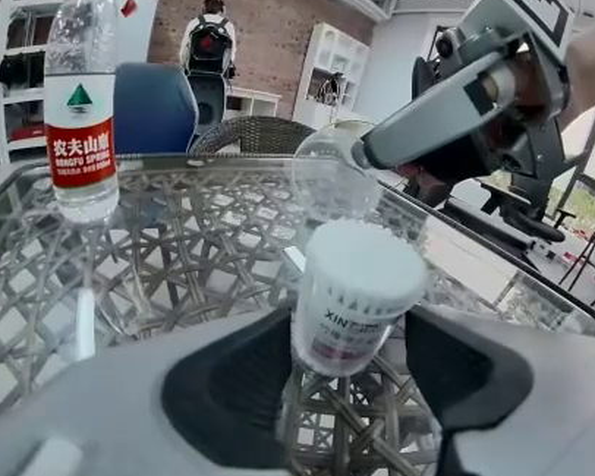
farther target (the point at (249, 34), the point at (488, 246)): point at (249, 34)
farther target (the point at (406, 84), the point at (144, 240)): point at (406, 84)
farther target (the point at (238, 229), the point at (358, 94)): point at (358, 94)
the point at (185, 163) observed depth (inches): 13.0
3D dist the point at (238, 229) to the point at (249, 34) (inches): 126.7
